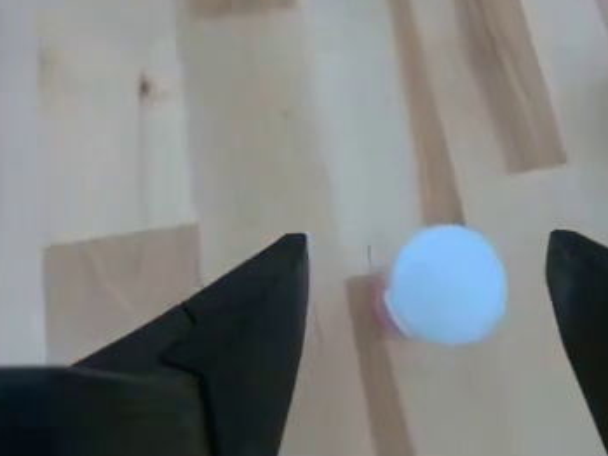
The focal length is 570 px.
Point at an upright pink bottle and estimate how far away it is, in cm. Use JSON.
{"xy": [445, 284], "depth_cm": 12.4}
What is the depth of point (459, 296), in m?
0.124
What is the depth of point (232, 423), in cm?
6.6
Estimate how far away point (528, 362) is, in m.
0.183
